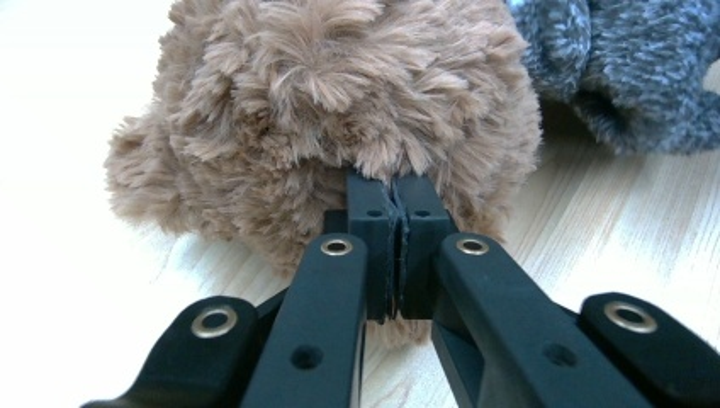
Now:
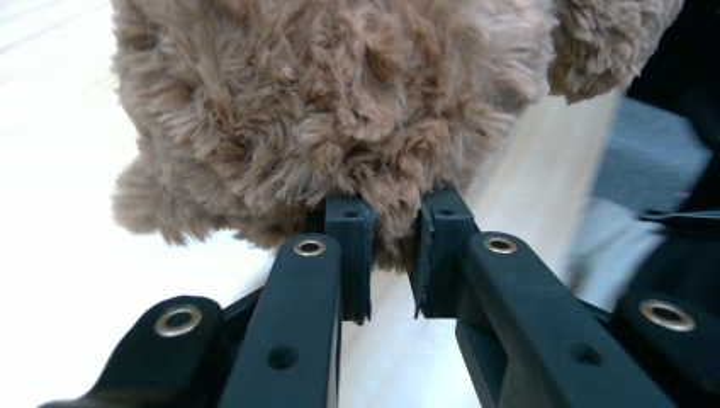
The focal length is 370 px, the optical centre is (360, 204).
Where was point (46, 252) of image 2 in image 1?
[91, 302]
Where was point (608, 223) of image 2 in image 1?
out of view
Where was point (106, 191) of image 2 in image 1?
hidden
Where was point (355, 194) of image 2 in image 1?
moved
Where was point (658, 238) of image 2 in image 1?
out of view
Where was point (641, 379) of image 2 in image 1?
on the gripper
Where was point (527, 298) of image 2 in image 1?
on the gripper
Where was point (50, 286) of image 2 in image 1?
[91, 352]
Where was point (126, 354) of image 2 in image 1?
on the gripper
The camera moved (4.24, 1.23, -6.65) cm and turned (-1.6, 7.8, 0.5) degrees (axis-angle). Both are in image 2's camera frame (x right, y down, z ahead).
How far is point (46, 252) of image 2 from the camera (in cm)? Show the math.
In image 1: (91, 302)
Lens distortion: small
Corrected for the turn = (91, 302) rotated by (1.6, -7.8, -0.5) degrees = (9, 305)
Parallax in y = 305 - 252 = 53 px
Pixels from centre = 305 - 204 = 101 px
Depth = (focal length · move down - pixels from centre · move ahead) / parallax = (370 · 1.23 - 101 · (-6.65)) / 53 = (455.1 - (-671.65)) / 53 = 1126.75 / 53 = 21.3 cm
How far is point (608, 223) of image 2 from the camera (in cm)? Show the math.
In image 1: out of view, so can't triangulate
Depth by eye ≈ 33.6 cm
